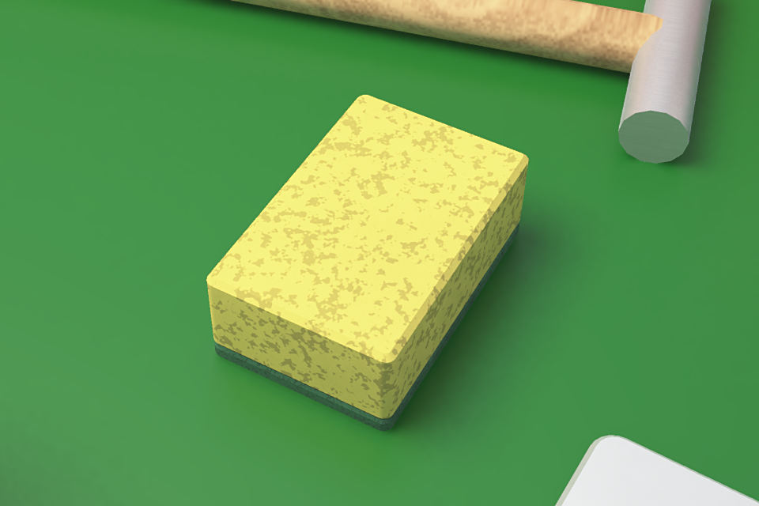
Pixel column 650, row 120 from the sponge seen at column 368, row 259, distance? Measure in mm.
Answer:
About 140 millimeters
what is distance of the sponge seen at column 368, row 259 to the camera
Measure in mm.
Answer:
About 429 millimeters
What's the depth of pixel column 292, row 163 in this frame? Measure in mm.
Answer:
About 515 millimeters
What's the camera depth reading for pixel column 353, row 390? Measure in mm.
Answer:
About 422 millimeters
